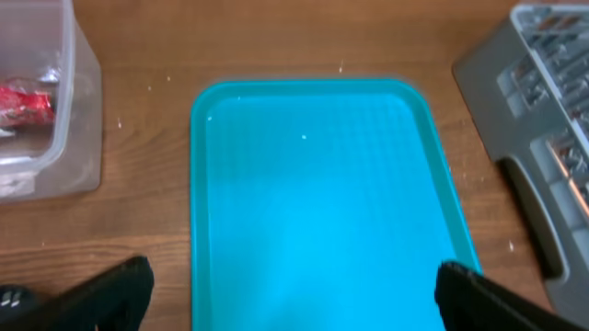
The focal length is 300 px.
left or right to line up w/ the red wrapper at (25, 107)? The answer is left.
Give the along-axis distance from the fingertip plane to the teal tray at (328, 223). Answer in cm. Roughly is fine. 20 centimetres.
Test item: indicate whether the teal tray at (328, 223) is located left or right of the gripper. The answer is right.
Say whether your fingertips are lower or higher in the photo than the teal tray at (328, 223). In the photo, the fingertips appear lower than the teal tray at (328, 223).
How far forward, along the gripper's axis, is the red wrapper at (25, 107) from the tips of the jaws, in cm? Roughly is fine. Looks like 19 centimetres.
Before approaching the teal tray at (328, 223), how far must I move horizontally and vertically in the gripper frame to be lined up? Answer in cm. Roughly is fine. Shift 4 centimetres to the right and 13 centimetres down.
